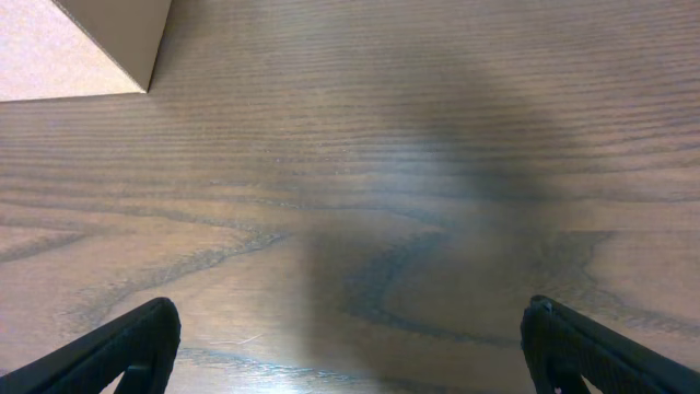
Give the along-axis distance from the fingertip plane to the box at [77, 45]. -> The box at [77, 45] is 0.140 meters ahead.
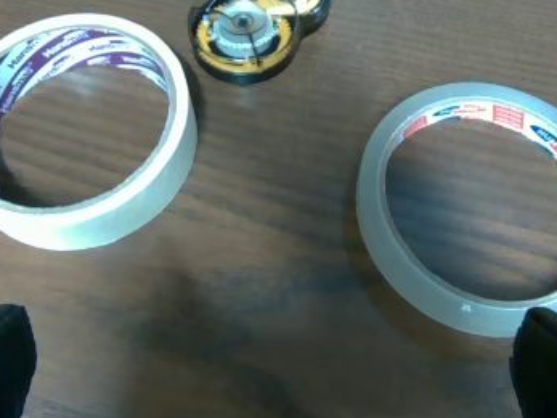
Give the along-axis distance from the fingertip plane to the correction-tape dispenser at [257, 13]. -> The correction-tape dispenser at [257, 13] is 0.154 meters ahead.
